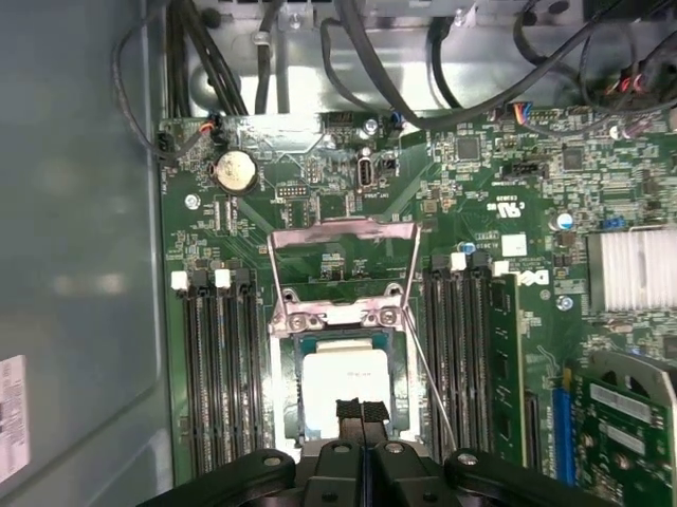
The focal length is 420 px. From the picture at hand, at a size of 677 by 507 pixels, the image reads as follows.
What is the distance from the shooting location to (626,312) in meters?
0.23

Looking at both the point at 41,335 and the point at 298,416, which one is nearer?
the point at 41,335

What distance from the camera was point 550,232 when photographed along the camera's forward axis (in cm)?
22.7

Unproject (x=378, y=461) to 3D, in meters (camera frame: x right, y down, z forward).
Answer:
(0.010, 0.053, 0.109)

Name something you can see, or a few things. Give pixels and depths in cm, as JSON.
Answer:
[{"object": "thin lever", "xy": [437, 392], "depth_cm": 22.1}, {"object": "motherboard", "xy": [423, 202], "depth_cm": 22.2}, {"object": "cpu", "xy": [344, 374], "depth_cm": 21.3}, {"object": "socket", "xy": [339, 313], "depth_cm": 21.6}]

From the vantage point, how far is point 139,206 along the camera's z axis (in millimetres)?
199

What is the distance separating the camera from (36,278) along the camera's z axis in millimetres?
123

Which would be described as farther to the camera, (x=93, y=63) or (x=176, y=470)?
(x=176, y=470)

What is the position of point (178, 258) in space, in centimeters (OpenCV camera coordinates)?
(-8.3, 0.0, 21.7)

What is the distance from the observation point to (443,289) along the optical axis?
0.22 meters

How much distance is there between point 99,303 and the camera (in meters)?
0.16

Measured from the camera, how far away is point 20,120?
12.0 cm

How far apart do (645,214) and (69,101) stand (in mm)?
280

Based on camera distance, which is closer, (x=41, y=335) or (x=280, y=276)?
(x=41, y=335)

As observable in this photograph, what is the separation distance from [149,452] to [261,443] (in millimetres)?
54

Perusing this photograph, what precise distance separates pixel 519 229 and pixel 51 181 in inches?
8.38

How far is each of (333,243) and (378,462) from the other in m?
0.13

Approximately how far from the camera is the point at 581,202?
228mm
